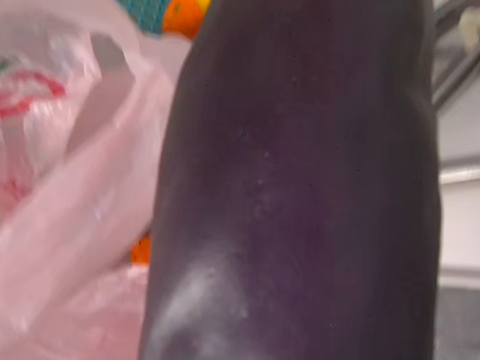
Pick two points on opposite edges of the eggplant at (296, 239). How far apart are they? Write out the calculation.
Physical span ≈ 4.2 cm
Edges: (151, 231), (438, 247)
Span in the image = sqrt((438 - 151)^2 + (247 - 231)^2) = 287 px
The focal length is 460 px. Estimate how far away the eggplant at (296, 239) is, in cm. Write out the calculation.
Depth = focal length * physical span / span in the image = 460 * 4.2 / 287 = 6.7 cm
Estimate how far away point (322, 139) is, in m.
0.06
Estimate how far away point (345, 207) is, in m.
0.06
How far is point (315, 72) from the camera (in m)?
0.07
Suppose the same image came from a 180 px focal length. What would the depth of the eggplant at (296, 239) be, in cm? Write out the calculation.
Depth = focal length * physical span / span in the image = 180 * 4.2 / 287 = 2.6 cm
